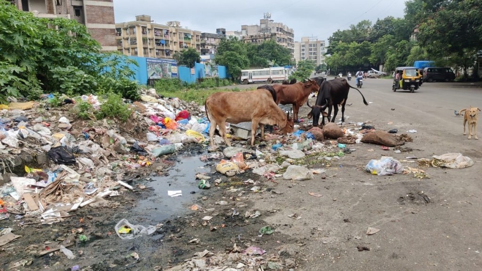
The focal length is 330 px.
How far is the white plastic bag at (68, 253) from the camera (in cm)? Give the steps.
Endpoints: (60, 245), (73, 258)
Real span ≈ 20.8 cm
Apparent span = √((73 - 60)² + (258 - 245)²) = 18 px
Depth = focal length · real span / apparent span = 330 · 20.8 / 18 = 381.3 cm
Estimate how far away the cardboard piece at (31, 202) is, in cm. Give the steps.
Endpoints: (24, 193), (35, 210)
Real span ≈ 30.5 cm
Apparent span = √((35 - 24)² + (210 - 193)²) = 20 px
Depth = focal length · real span / apparent span = 330 · 30.5 / 20 = 503.2 cm
